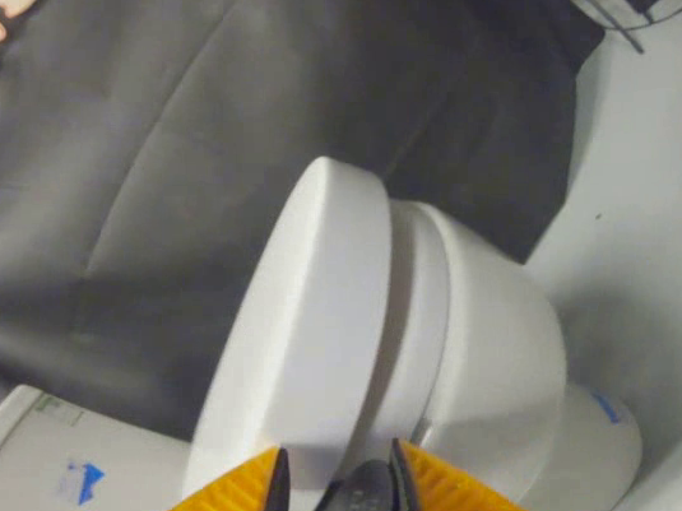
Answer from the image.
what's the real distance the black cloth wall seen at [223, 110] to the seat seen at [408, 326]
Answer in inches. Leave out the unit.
21.1
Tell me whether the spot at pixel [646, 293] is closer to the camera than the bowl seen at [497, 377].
no
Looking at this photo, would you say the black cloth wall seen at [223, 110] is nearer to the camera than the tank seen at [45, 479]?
no
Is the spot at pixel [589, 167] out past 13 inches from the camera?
yes
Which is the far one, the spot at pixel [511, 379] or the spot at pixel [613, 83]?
spot at pixel [613, 83]
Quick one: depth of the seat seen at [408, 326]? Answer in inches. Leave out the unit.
6.5
